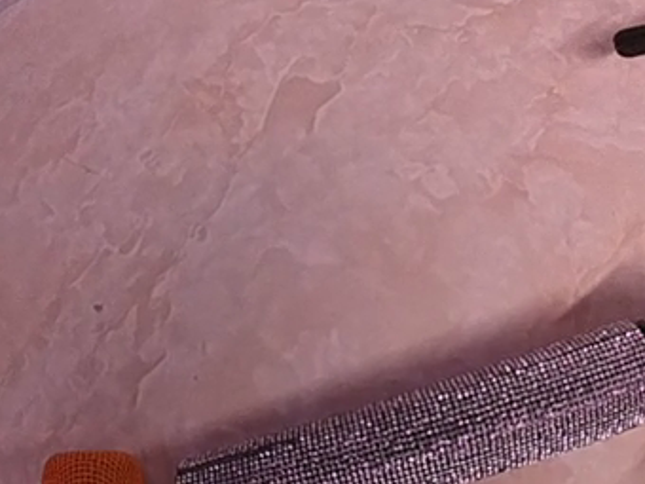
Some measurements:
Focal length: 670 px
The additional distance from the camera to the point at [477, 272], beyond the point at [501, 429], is 6 centimeters.
